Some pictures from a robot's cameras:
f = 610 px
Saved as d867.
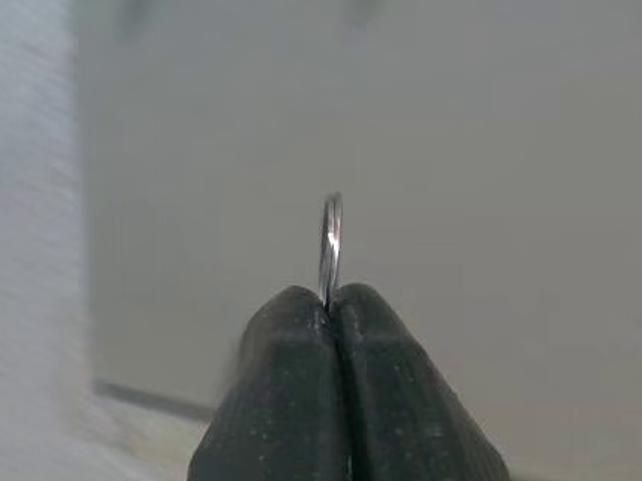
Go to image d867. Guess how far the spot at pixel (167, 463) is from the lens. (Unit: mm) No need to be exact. Roughly 173 mm from the viewpoint.
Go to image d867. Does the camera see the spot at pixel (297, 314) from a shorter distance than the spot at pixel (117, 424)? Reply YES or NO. YES.
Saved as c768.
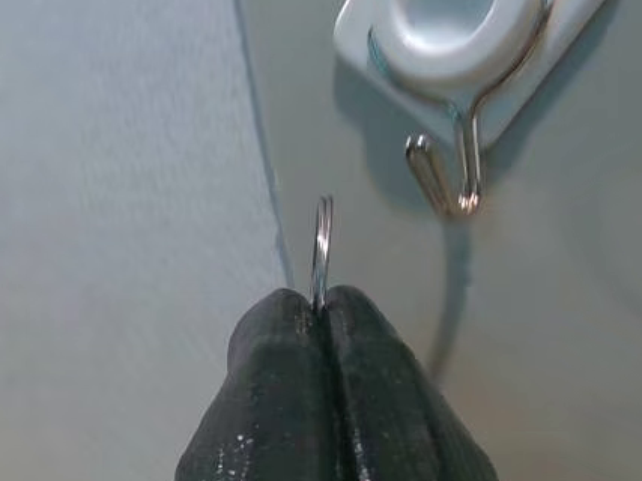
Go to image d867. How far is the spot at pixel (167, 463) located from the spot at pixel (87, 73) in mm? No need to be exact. 111 mm or so.
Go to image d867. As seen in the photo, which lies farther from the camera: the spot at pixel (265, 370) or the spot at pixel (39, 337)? The spot at pixel (39, 337) sits farther back.
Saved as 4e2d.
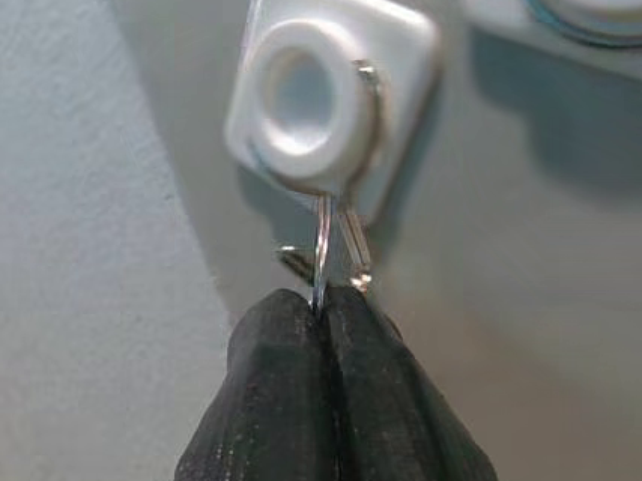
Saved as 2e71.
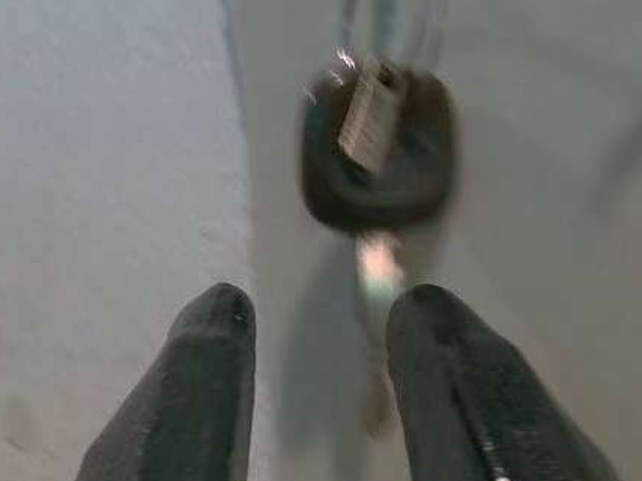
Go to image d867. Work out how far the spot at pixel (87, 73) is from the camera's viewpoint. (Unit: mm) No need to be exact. About 151 mm.
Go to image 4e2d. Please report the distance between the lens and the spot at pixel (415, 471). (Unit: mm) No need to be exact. I'd say 60 mm.
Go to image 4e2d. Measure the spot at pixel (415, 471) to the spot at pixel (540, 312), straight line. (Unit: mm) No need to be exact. Around 46 mm, point to point.
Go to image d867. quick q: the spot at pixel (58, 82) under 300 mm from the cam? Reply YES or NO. YES.
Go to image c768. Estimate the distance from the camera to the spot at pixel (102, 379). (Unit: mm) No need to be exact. Its depth is about 192 mm.
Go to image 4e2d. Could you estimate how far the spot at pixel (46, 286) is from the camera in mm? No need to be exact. About 206 mm.
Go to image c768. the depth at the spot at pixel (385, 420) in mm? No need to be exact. 65 mm or so.
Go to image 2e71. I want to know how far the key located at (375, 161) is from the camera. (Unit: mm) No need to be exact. 123 mm.
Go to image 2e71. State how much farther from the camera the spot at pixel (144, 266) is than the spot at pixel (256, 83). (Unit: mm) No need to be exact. Around 34 mm, I think.
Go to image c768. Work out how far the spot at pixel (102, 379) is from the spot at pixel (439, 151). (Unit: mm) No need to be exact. Somewhere around 138 mm.
